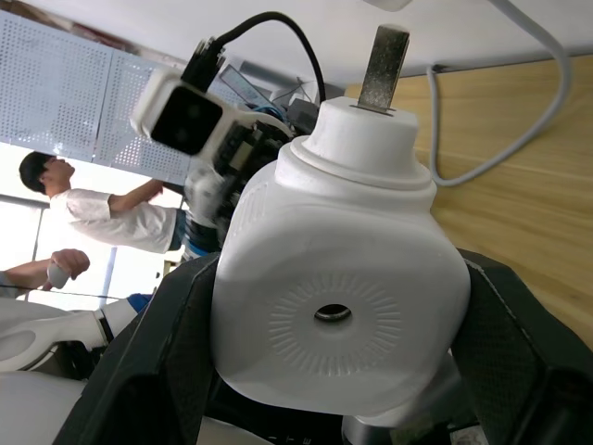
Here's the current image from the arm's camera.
**What's the camera's distance to the spot at [410, 215] (centimeters)? A rough figure will do. Write numbers in words.**
Eight centimetres.

**distance from camera to the spot at [421, 88] (centimeters)? A rough figure will do. Write numbers in words.**
Fifty centimetres.

**What's the 3D distance the spot at [353, 352] to the spot at [109, 353] (centimeters)? A rough figure will do. Write numbers in words.**
Five centimetres.

**Along the viewing direction, how far away is the spot at [315, 263] (centimeters)? A rough figure will do. Write numbers in words.**
Seven centimetres.

**What's the distance from my viewpoint to the spot at [363, 252] (centimeters)? A rough figure will do. Write numbers in words.**
Seven centimetres.

**Tell me how far it is between the spot at [315, 263] and the spot at [410, 215]. In centimeters, please. A rough figure will do. Write numbers in words.**
Two centimetres.

